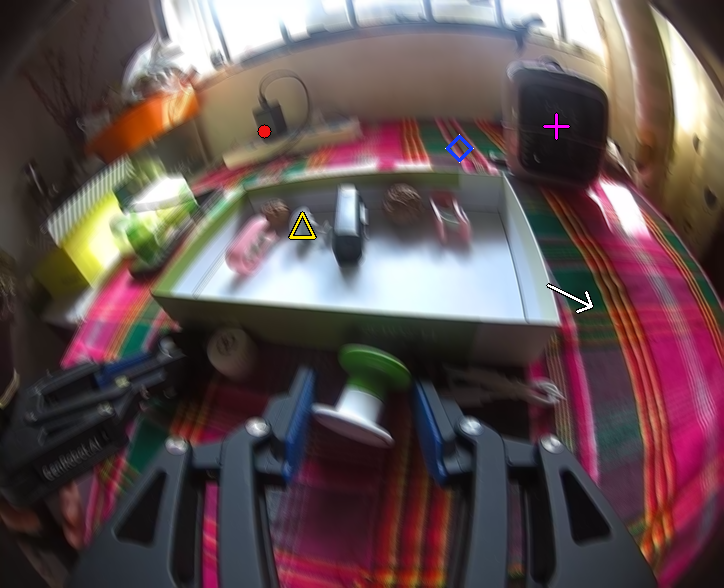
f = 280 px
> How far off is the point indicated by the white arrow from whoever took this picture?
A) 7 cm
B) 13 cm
B
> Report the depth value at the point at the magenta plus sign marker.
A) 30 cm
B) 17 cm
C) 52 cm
B
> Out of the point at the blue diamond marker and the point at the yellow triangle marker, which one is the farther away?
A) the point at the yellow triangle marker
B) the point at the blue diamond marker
B
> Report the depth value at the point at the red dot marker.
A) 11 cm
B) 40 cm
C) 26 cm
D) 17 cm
B
